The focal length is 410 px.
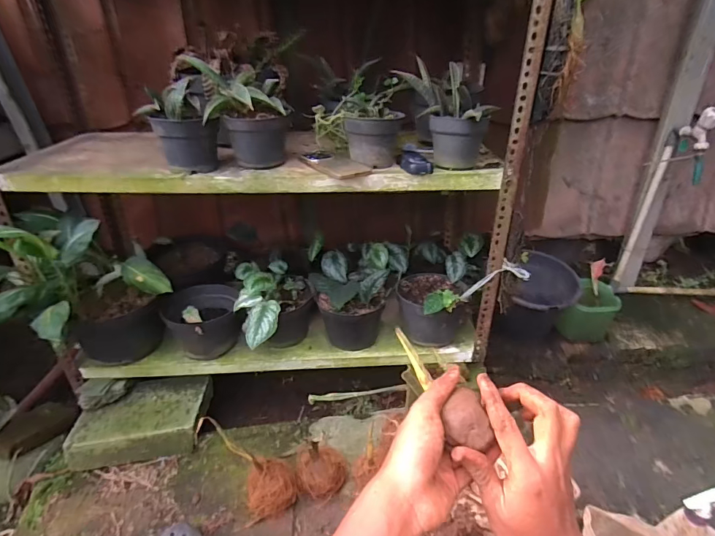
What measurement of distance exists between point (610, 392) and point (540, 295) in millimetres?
389

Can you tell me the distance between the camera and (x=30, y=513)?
0.85m

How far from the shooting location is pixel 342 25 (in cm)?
108.0

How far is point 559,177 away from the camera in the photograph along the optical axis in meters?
1.29

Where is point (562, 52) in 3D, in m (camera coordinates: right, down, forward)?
(0.333, -0.349, 0.647)

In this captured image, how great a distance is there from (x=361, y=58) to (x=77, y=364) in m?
0.99

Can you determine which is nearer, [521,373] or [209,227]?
[521,373]

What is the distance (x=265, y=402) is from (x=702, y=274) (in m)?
1.73

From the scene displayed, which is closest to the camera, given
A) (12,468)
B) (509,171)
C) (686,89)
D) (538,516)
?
(538,516)

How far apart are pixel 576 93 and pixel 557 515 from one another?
3.848 feet

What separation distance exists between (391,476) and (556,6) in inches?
28.84

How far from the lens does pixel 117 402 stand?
39.64 inches

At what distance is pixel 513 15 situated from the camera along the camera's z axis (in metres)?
0.93

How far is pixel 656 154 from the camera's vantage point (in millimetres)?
1177

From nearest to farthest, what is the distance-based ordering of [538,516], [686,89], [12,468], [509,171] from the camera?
[538,516] → [509,171] → [12,468] → [686,89]

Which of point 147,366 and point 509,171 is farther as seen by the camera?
point 147,366

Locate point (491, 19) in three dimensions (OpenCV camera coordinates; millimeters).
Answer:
(313, -579, 939)

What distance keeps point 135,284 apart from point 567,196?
1269mm

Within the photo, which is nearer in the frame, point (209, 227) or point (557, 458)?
point (557, 458)

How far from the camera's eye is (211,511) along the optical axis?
2.739 feet

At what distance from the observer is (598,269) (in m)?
1.27

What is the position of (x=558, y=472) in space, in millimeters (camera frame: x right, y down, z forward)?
(171, 174, 339)

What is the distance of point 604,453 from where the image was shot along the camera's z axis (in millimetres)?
920
